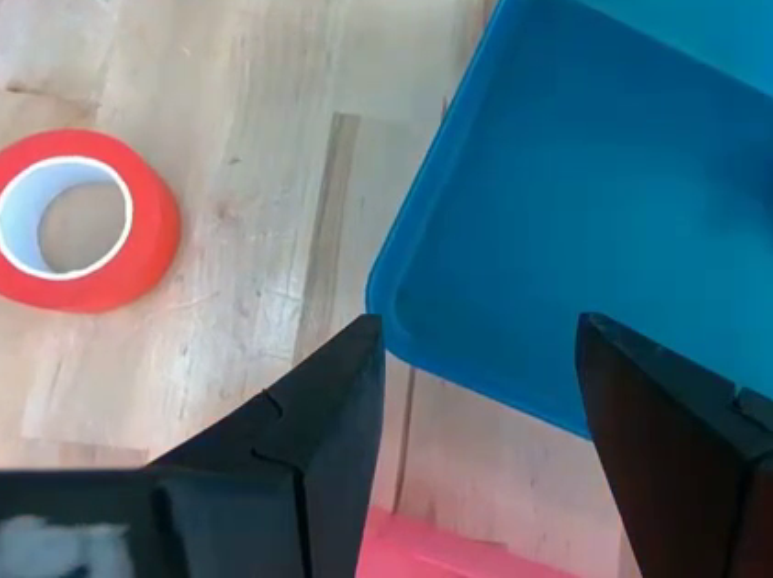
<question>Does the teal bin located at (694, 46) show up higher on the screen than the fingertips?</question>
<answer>Yep</answer>
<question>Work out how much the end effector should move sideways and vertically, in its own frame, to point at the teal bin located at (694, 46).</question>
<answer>Right 10.2 centimeters / up 4.5 centimeters</answer>
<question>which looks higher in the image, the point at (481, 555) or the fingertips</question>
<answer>The fingertips</answer>
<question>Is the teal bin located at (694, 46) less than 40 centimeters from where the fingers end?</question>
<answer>Yep</answer>
